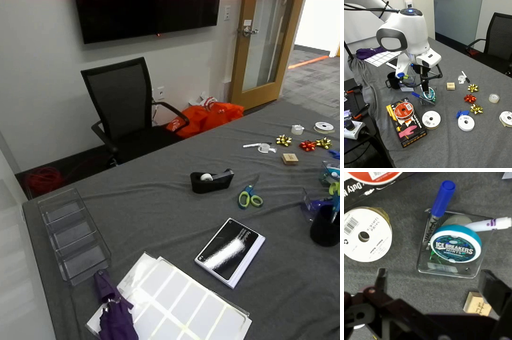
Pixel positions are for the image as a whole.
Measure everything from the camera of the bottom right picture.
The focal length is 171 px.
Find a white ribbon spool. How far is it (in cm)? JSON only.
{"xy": [364, 246], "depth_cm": 31.7}
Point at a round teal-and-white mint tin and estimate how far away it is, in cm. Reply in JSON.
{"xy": [456, 246], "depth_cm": 24.6}
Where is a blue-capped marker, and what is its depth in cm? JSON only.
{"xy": [443, 198], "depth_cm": 19.1}
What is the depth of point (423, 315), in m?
0.087
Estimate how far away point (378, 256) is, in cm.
32.5
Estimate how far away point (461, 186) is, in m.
0.299
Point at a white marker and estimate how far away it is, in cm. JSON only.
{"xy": [489, 224], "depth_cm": 22.8}
